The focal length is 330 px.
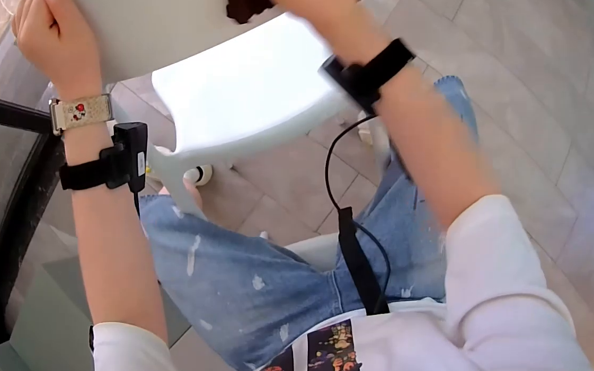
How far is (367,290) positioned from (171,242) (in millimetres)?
319

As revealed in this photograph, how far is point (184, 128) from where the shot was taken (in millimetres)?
525

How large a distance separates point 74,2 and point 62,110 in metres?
0.089

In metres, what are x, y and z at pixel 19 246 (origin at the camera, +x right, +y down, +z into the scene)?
(-1.266, 0.308, 1.085)

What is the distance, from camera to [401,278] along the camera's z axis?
44.9 cm

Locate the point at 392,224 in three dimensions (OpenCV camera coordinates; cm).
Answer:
(14.7, 6.1, 48.5)

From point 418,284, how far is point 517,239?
0.825 feet

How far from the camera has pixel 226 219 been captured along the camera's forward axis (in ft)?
3.360

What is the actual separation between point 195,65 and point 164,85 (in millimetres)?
77

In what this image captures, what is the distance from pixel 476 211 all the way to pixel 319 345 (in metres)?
0.203

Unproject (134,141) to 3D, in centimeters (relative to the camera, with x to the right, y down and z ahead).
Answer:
(-15.7, -4.2, 28.8)

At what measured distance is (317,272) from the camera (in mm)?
507

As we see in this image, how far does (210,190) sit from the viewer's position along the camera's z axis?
1.037 metres

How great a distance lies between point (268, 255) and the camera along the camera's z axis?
522 millimetres

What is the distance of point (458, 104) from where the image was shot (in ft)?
1.706

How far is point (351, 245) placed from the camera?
1.651 feet

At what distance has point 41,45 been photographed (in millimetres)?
162
